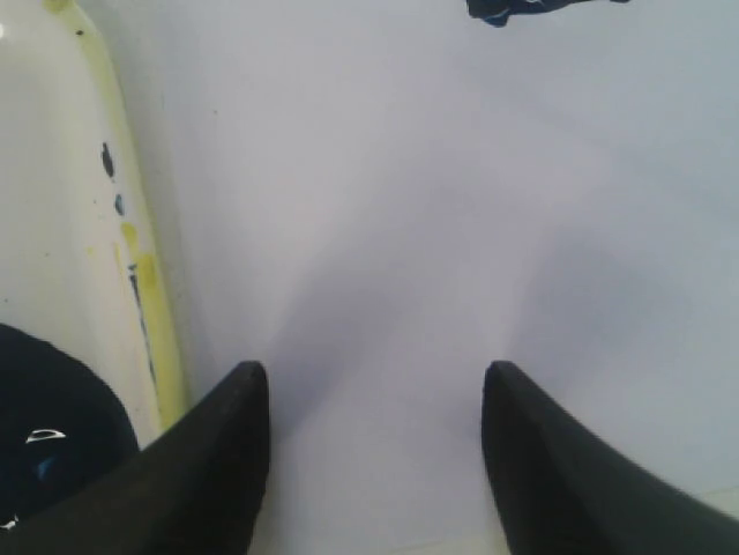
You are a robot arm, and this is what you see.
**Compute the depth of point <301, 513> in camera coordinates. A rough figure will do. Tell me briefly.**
It's roughly 5 in from the lens.

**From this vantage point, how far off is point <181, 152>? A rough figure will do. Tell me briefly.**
Point <181, 152> sits about 6 in away.

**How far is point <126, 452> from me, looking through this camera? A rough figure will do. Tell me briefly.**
The depth is 5 in.

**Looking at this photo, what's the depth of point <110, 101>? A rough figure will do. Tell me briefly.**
Somewhere near 5 in.

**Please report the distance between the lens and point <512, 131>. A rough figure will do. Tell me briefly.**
Depth: 6 in.

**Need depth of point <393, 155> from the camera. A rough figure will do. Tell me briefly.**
Approximately 6 in.

